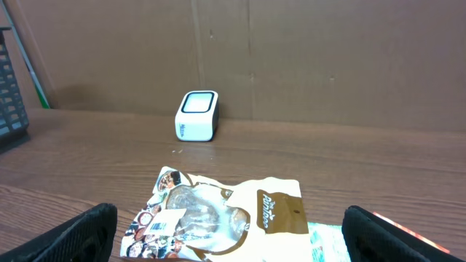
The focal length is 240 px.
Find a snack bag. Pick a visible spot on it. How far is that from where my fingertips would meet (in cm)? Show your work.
Where the fingertips would meet: at (230, 216), depth ≈ 9.5 cm
Snack bag: at (206, 220), depth ≈ 30.6 cm
Forward = object depth - fingertip depth = 30.6 - 9.5 = 21.1 cm
Right of the fingertips ≈ -3.2 cm
Down from the fingertips ≈ 8.3 cm
Distance = sqrt(forward^2 + right^2 + down^2) = sqrt(21.1^2 + (-3.2)^2 + 8.3^2) = 22.9 cm
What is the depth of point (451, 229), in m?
0.29
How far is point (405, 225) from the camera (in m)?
0.30
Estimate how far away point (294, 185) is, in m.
0.36
